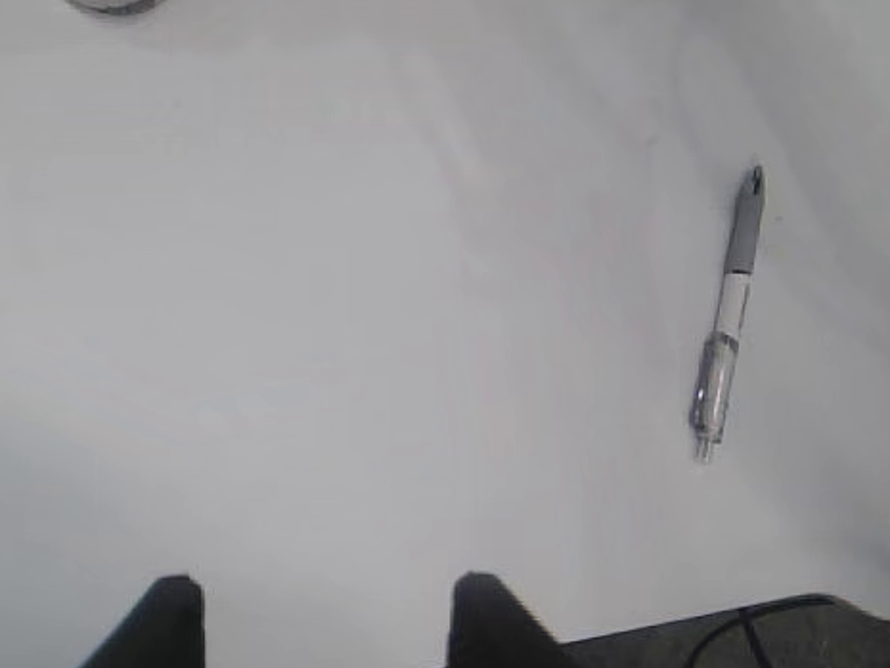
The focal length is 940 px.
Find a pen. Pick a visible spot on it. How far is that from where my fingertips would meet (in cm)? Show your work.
Where the fingertips would meet: pixel (328, 643), depth ≈ 12.0 cm
Pen: pixel (720, 351), depth ≈ 46.0 cm
Forward = object depth - fingertip depth = 46.0 - 12.0 = 34.0 cm
Right of the fingertips ≈ 19.6 cm
Down from the fingertips ≈ -5.3 cm
Total distance = sqrt(forward^2 + right^2 + down^2) = sqrt(34.0^2 + 19.6^2 + (-5.3)^2) = 39.6 cm
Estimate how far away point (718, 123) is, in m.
0.467
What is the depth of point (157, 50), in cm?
38.8
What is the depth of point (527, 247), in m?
0.437
